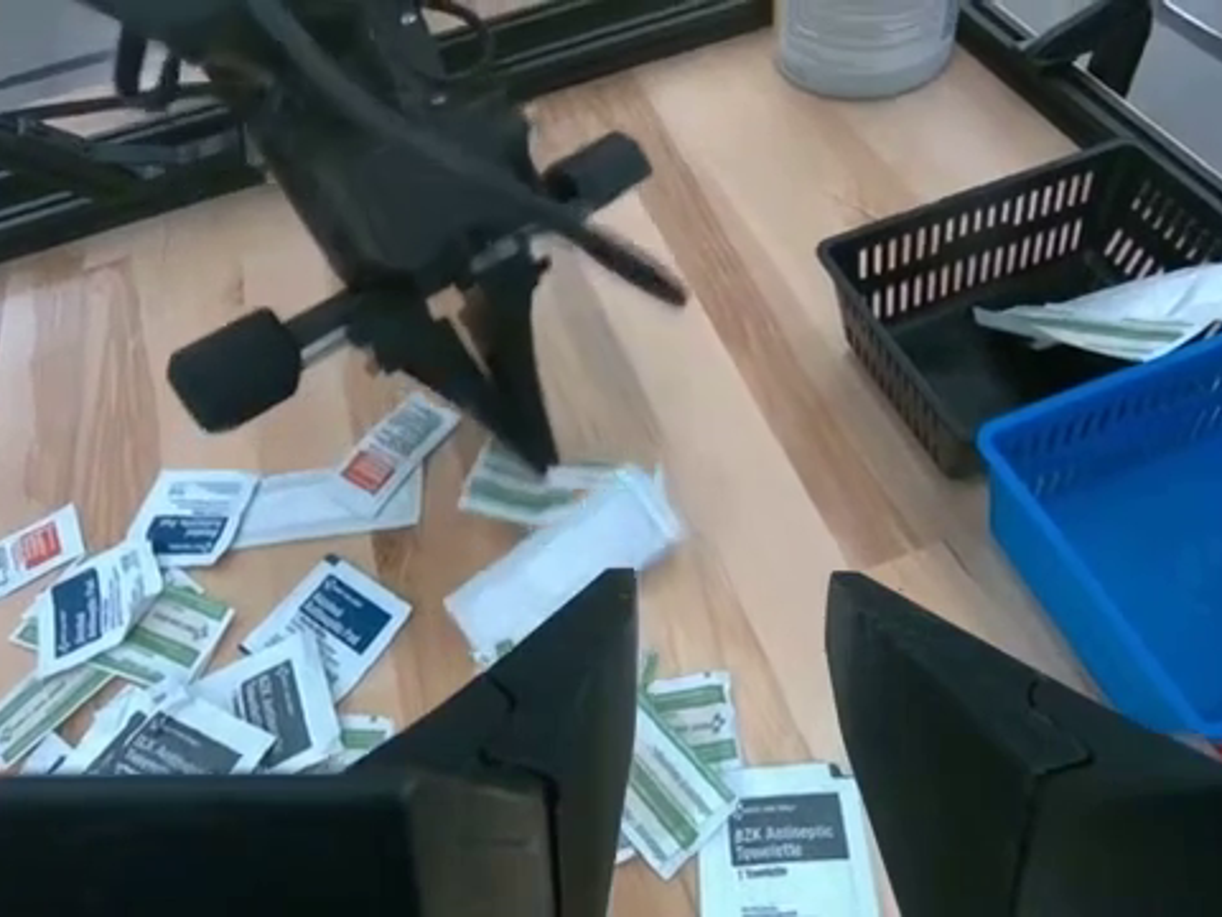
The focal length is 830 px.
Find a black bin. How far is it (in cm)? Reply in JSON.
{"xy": [1088, 225], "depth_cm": 37.5}
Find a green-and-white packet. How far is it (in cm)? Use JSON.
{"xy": [171, 645], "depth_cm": 32.2}
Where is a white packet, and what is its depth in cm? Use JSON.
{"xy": [34, 548], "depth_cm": 35.9}
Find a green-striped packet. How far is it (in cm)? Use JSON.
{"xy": [39, 701], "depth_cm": 31.5}
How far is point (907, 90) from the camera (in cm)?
47.6
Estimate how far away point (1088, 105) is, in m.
0.428
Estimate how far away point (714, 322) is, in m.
0.395
